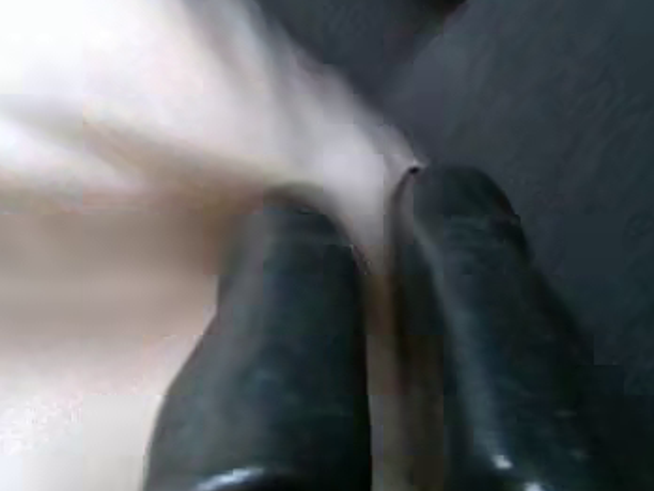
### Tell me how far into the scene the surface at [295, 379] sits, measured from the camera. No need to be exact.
6 centimetres

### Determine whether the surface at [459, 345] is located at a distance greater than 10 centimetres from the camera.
no

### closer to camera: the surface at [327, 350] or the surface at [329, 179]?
the surface at [327, 350]

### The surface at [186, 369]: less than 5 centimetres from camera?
no

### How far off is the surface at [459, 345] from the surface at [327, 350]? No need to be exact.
1 centimetre

